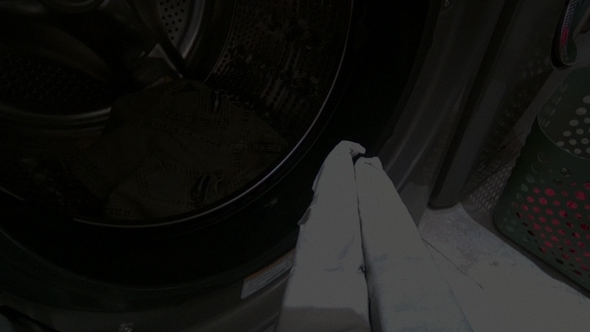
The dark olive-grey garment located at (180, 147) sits 551 mm from the camera.
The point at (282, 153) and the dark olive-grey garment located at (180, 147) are 158 mm apart.
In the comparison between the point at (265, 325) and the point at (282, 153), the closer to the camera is the point at (265, 325).
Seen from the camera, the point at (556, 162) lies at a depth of 573 mm.
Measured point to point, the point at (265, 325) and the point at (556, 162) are 517 mm apart.
